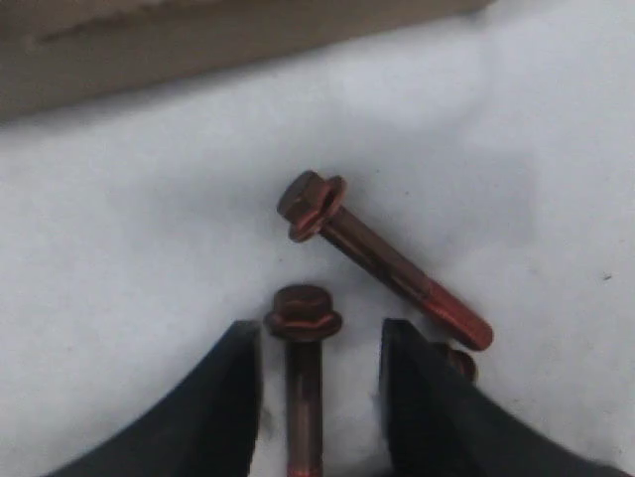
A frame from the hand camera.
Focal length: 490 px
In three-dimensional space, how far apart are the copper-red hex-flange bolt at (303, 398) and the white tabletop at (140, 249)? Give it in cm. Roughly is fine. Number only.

6

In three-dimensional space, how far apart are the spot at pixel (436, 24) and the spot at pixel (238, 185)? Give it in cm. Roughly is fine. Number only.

8

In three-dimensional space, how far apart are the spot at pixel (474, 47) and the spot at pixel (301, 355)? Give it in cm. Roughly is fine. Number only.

11

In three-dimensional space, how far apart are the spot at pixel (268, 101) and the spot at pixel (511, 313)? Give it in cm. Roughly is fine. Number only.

11

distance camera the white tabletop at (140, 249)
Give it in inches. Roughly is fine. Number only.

5

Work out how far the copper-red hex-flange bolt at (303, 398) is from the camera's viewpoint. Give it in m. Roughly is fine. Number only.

0.14

